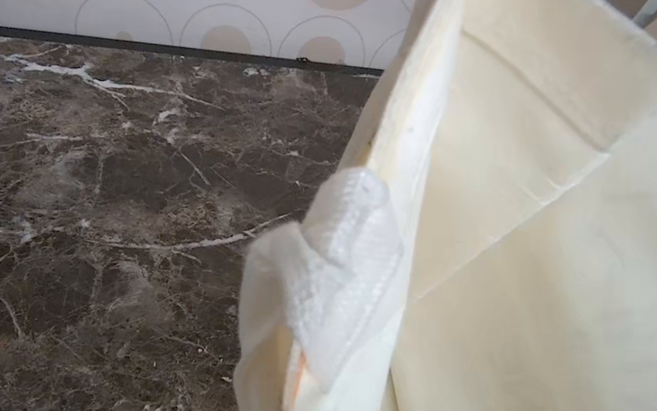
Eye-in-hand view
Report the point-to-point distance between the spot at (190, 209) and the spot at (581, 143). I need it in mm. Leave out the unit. 316
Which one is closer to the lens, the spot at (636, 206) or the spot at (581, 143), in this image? spot at (581, 143)
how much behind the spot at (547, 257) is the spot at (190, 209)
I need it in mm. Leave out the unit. 194
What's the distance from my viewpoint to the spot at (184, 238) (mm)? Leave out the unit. 383
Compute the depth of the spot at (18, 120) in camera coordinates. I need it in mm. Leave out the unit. 406
